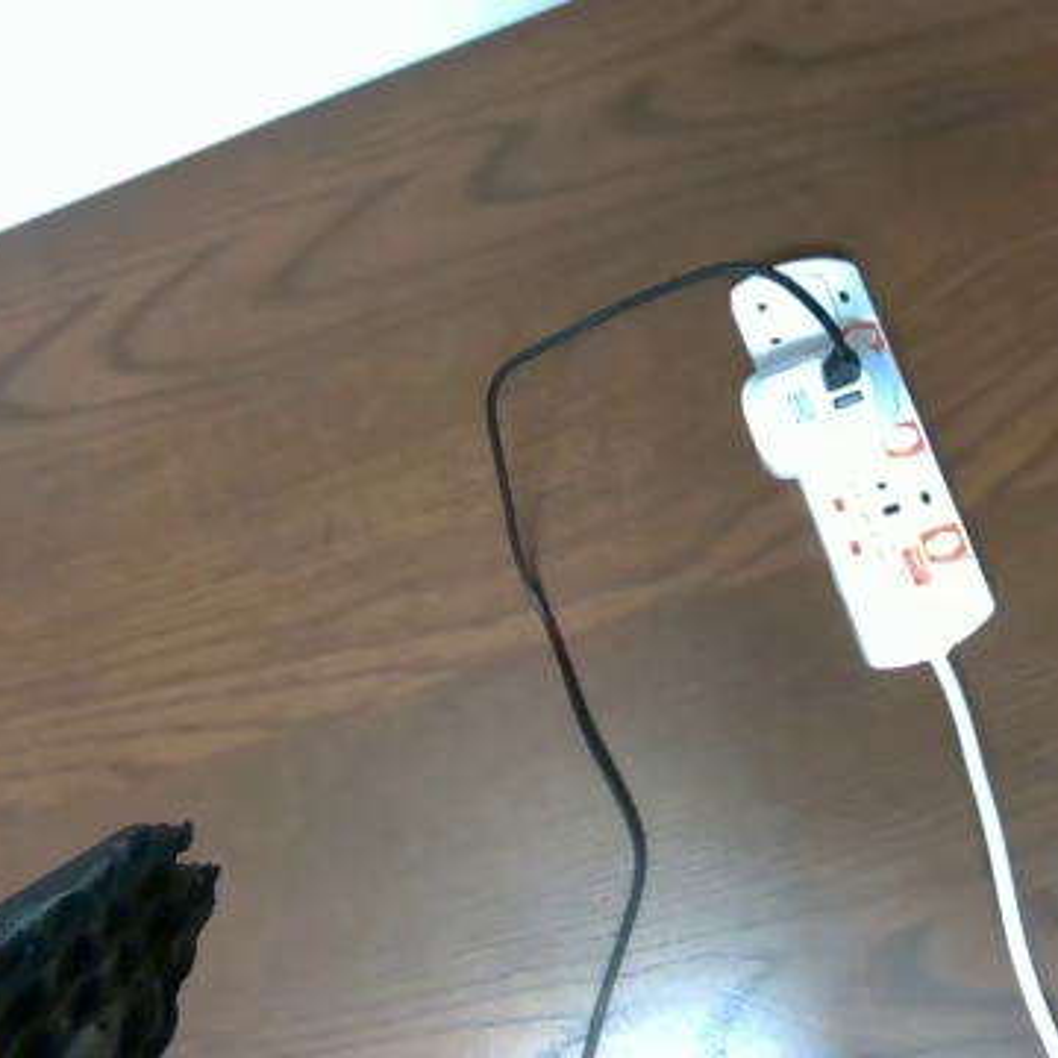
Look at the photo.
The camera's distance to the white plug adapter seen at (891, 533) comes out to eighteen inches.
